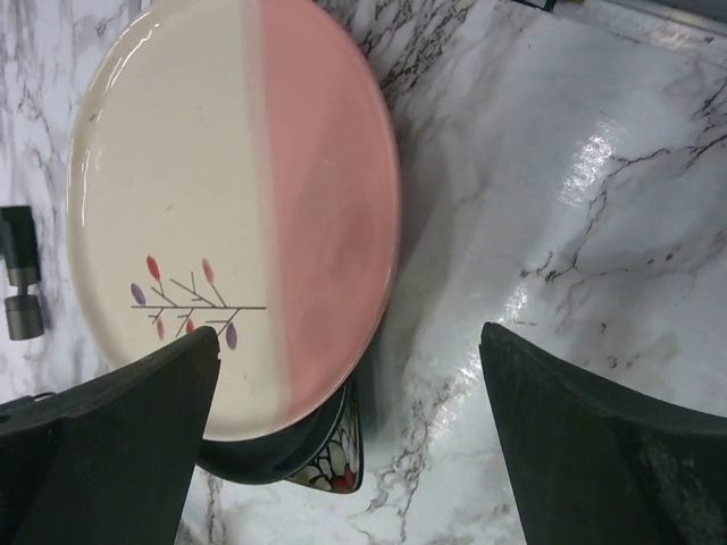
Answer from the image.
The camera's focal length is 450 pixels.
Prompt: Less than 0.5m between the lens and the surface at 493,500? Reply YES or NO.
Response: YES.

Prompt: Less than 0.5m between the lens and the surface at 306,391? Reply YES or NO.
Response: YES.

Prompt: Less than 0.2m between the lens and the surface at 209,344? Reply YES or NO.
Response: YES.

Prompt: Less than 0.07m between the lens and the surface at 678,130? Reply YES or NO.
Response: NO.

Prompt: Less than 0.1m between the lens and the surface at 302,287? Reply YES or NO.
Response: NO.

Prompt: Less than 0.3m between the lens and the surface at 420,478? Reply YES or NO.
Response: YES.

